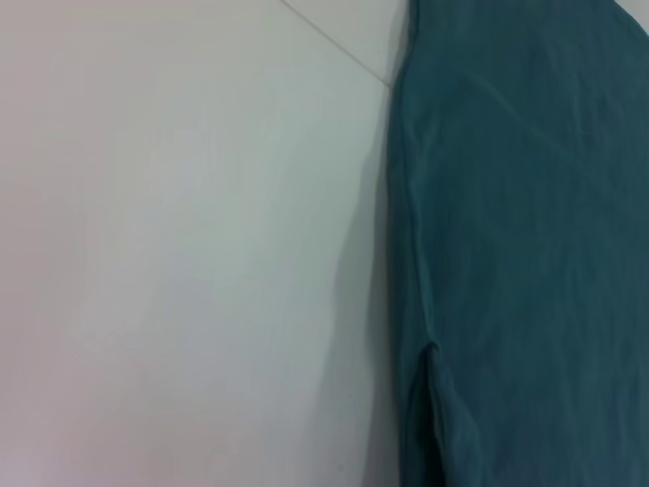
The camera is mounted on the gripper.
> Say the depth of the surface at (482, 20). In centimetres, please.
approximately 38 cm
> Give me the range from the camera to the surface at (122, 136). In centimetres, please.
approximately 20 cm
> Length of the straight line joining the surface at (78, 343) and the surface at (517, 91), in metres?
approximately 0.30 m
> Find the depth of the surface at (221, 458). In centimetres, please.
approximately 18 cm
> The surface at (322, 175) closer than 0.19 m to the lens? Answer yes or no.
no
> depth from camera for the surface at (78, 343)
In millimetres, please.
approximately 167 mm
